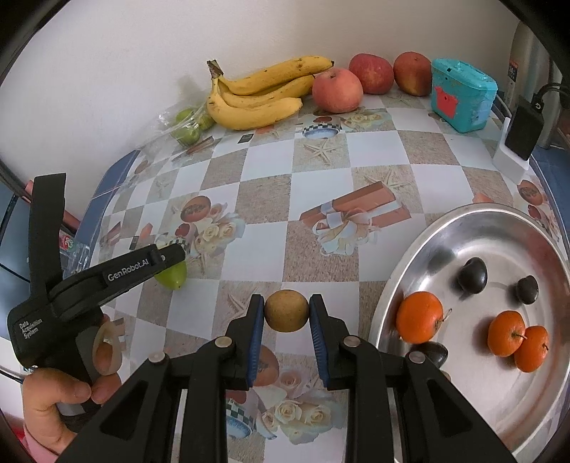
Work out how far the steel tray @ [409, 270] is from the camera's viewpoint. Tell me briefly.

Looking through the camera, the steel tray @ [409, 270] is about 13.2 cm away.

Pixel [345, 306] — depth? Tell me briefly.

Measured from the camera, pixel [345, 306] is 16.4 cm away.

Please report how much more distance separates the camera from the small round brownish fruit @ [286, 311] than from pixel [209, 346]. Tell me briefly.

The depth of the small round brownish fruit @ [286, 311] exceeds that of pixel [209, 346] by 3.7 cm.

